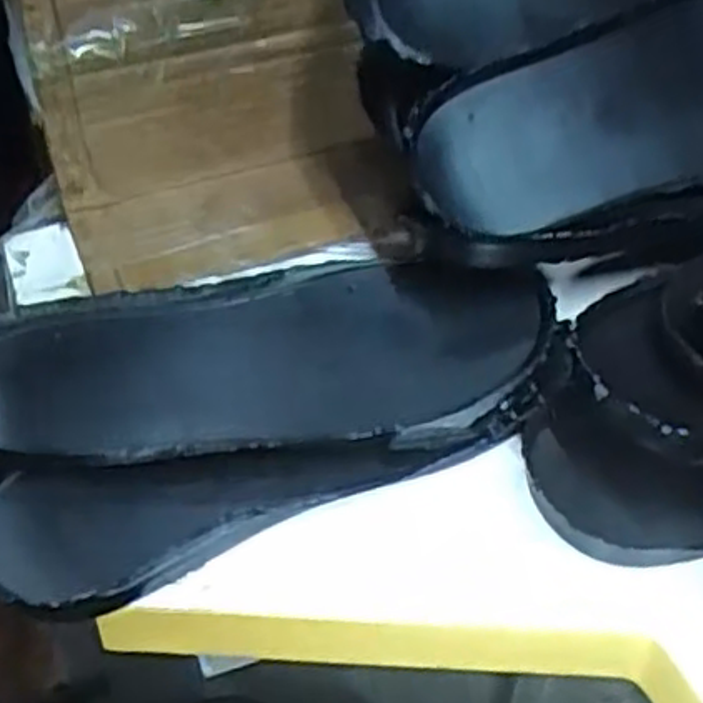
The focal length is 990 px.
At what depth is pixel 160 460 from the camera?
44.0cm

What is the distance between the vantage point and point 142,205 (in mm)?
595

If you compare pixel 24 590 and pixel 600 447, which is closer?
pixel 24 590

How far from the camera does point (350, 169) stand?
603mm

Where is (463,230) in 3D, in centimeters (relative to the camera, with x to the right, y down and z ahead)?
(5.6, -6.1, 49.6)

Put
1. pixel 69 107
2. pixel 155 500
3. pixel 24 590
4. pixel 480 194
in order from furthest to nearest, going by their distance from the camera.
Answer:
1. pixel 69 107
2. pixel 480 194
3. pixel 155 500
4. pixel 24 590

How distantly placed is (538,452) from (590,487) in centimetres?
2.7

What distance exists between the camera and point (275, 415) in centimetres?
44.9

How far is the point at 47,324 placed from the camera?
484 millimetres

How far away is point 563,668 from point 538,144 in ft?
0.844

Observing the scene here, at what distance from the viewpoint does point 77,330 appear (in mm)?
479

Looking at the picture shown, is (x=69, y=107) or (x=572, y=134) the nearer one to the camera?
(x=572, y=134)

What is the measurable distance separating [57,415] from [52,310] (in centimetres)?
7.4

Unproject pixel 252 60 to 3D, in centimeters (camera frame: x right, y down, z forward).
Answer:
(-6.2, -18.2, 60.3)

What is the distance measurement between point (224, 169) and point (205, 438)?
23.5 cm

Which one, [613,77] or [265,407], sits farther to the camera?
[613,77]

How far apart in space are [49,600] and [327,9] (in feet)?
1.293

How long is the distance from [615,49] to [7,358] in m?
0.350

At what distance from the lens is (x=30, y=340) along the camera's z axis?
1.560 feet

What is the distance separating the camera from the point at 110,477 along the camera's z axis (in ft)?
1.450

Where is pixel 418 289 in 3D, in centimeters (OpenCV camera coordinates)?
(3.5, -3.2, 51.0)

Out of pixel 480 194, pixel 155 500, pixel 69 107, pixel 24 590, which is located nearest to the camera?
pixel 24 590

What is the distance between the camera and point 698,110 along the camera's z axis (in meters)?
0.524
